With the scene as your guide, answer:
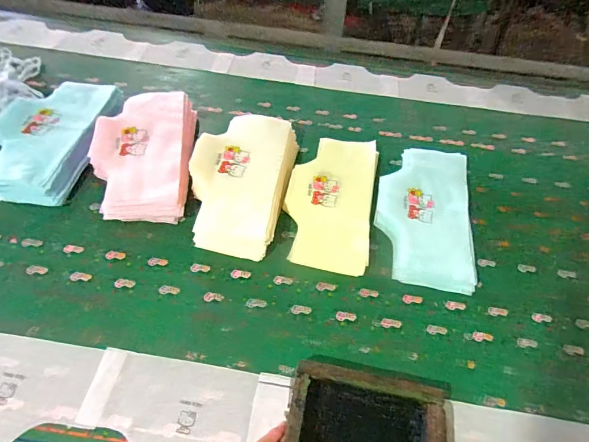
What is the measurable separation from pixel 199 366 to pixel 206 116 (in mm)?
633

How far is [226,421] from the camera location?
20.81 inches

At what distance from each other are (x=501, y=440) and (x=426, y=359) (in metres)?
0.142

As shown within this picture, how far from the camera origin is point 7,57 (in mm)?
1079

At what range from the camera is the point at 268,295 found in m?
0.654

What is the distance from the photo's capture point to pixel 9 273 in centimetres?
65.5

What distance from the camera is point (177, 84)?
3.422 feet

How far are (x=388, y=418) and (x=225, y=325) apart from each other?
281mm

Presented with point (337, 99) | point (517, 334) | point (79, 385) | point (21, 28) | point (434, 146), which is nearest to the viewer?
point (79, 385)

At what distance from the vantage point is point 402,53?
1568 mm

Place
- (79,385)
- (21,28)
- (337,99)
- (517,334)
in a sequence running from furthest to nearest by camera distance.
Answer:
(21,28)
(337,99)
(517,334)
(79,385)

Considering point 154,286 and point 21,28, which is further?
point 21,28

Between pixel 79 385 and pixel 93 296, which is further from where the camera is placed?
pixel 93 296

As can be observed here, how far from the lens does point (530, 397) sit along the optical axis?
1.893 ft

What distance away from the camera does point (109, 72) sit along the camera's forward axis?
3.558 ft

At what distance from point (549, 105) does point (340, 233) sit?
0.850 m

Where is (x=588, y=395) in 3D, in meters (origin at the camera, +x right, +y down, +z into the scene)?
(0.455, 0.270, 0.578)

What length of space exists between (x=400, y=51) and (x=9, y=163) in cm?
143.2

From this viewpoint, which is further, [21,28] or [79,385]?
[21,28]

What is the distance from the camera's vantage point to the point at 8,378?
21.64 inches

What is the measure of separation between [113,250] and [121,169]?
6.18 inches

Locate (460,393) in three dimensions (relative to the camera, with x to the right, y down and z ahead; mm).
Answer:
(253, 263, 571)

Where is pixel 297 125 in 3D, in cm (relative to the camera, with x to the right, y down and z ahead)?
(0.8, -24.4, 96.0)
